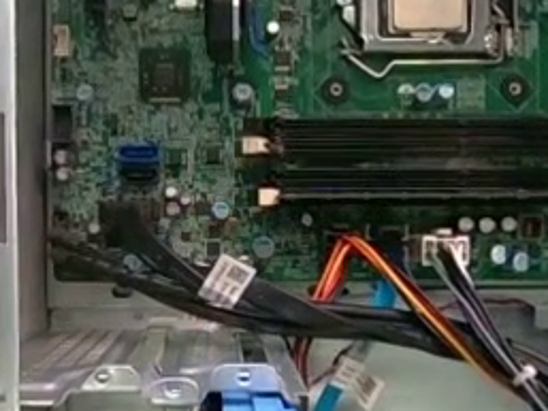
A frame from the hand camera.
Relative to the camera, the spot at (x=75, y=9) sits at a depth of 34.9 cm.
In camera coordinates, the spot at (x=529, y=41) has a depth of 36.2 cm.
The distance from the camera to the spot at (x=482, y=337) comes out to 30.5 cm.
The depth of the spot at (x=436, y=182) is 35.0 cm.
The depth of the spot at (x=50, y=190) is 34.3 cm.
